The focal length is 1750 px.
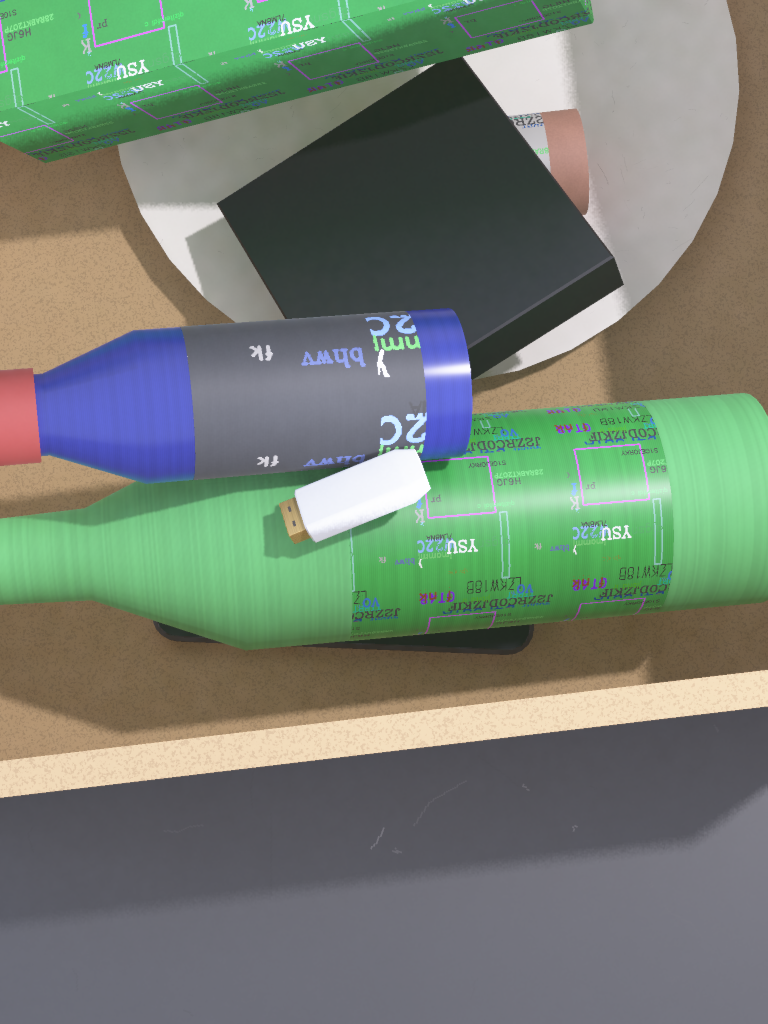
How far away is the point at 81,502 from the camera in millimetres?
719

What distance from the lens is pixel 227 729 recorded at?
2.317ft

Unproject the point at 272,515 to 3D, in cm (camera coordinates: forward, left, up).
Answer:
(57.5, 3.7, -0.1)

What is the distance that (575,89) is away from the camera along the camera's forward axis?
738 mm

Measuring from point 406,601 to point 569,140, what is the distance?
214mm

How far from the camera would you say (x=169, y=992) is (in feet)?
2.282

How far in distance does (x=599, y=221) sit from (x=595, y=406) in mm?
137

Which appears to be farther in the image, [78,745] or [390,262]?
[78,745]

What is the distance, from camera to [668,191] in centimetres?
72.0

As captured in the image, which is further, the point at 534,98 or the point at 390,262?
the point at 534,98

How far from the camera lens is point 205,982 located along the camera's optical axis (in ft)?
2.283

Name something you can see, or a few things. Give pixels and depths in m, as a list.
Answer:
- bottle (248, 398): 0.540 m
- box (425, 220): 0.649 m

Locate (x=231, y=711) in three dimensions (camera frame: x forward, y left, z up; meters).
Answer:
(0.707, 0.062, -0.081)

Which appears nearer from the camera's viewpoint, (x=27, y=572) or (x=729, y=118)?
(x=27, y=572)

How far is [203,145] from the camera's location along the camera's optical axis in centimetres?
72.8

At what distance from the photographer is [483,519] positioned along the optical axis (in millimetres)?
582

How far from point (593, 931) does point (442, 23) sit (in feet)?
1.165

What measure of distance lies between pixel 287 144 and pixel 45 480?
17.3cm
